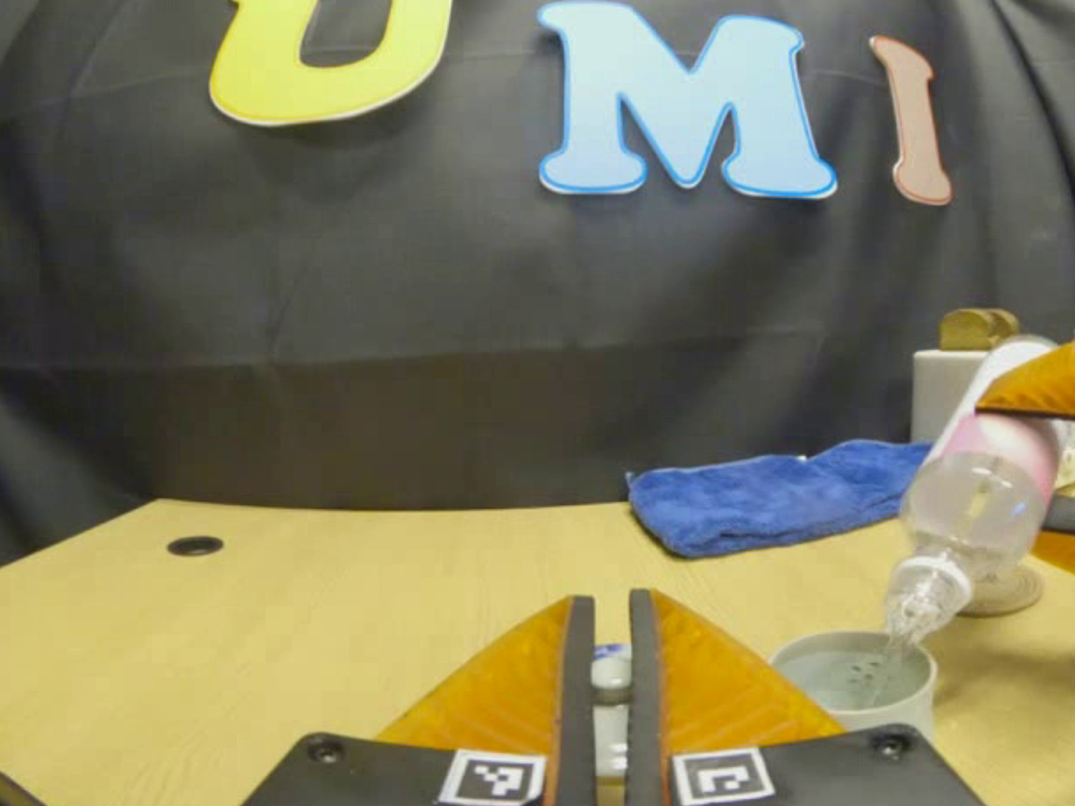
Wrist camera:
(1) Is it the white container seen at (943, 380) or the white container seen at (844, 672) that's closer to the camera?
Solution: the white container seen at (844, 672)
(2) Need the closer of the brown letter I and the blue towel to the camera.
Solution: the blue towel
